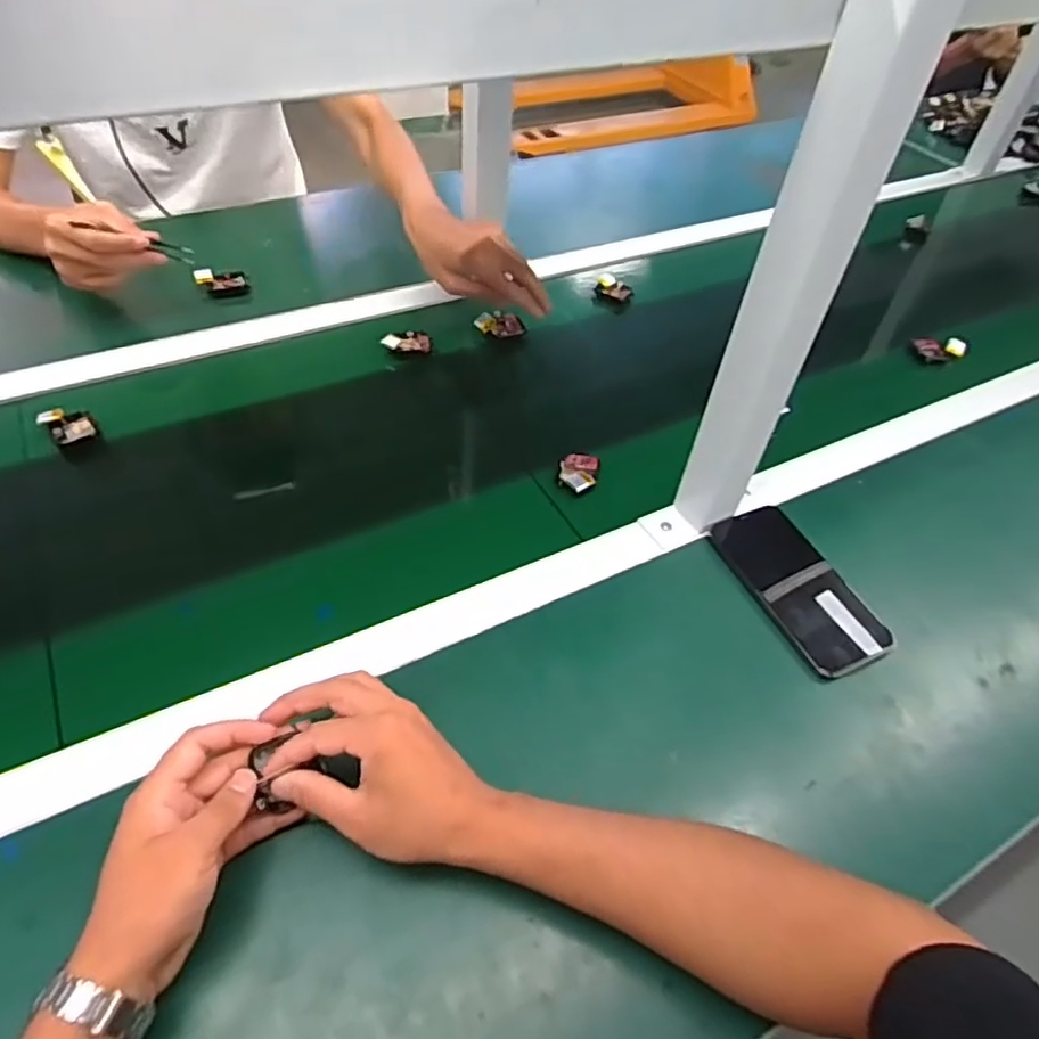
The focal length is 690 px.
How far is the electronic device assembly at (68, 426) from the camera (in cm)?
65.4
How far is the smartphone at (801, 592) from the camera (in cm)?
58.3
